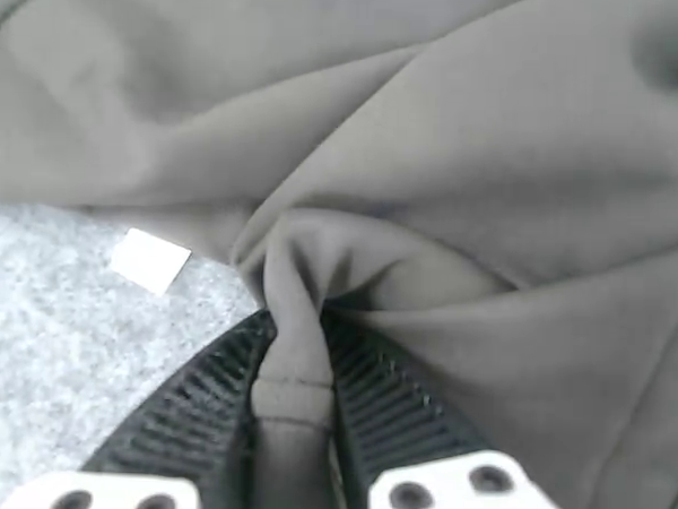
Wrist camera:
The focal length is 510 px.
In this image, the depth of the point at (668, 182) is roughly 14.0 centimetres.
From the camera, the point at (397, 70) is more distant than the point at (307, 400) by 2.1 centimetres.
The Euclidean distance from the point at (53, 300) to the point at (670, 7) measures 17.0 centimetres.
